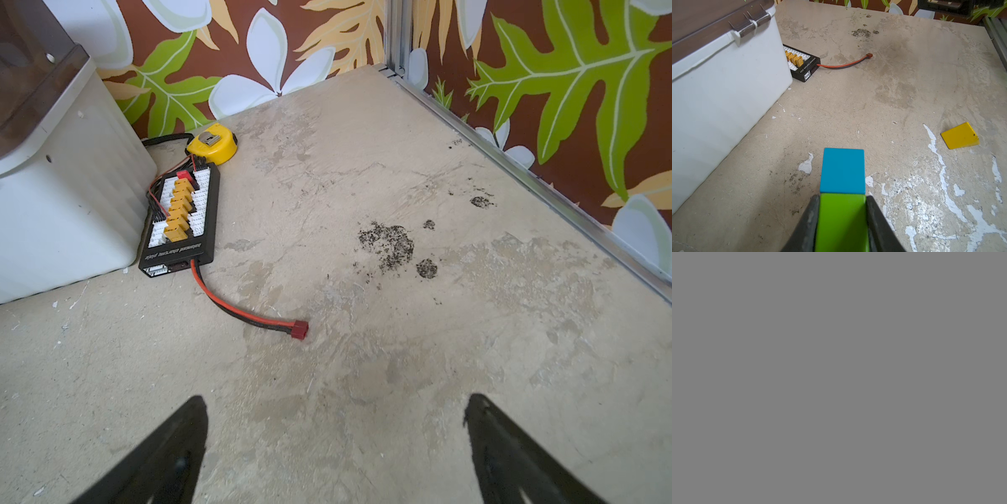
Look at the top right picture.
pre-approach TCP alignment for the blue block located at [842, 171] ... right: 0.1 centimeters; up: 1.7 centimeters
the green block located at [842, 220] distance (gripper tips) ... 1.3 centimeters
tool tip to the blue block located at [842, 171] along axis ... 1.2 centimeters
